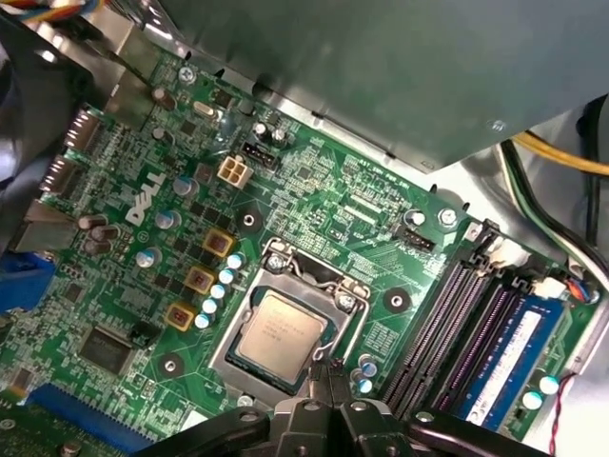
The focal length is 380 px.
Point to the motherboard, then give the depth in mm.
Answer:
[313, 191], 170 mm

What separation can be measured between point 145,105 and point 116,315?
95mm

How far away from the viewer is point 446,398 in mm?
163

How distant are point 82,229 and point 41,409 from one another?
78 millimetres

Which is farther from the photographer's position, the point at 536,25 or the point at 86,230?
the point at 86,230

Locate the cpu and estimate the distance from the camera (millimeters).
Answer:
(279, 335), 164 millimeters

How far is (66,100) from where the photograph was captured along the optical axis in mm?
112

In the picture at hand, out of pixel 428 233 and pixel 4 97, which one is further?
pixel 428 233

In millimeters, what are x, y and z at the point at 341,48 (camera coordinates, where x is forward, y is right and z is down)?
(107, 10, -53)

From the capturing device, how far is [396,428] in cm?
9.4

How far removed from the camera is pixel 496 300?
0.163m

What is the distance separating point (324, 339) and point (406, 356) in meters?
0.037

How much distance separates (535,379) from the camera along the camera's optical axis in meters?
0.164

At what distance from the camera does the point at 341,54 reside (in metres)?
0.111

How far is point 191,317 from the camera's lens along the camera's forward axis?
0.534 ft

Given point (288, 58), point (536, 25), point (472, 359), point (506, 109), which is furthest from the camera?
point (472, 359)

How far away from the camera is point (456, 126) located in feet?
0.379

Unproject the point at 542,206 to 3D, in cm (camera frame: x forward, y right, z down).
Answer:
(17.8, 11.4, -1.3)

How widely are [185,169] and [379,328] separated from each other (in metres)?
0.114
